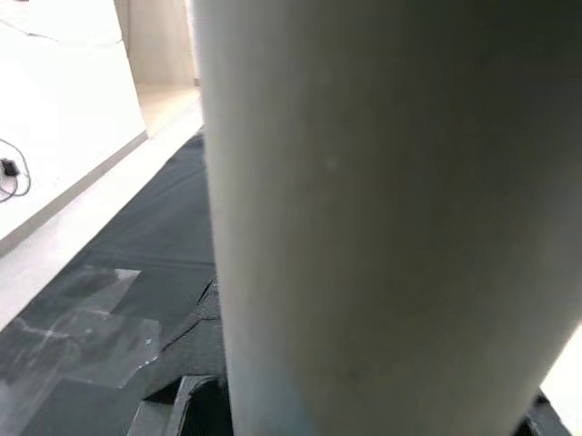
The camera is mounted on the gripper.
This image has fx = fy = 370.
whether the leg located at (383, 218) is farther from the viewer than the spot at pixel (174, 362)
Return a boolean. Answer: false
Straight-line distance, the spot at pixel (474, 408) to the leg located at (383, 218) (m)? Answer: I'd say 0.040 m.
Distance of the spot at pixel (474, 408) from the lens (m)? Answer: That's 0.058 m.
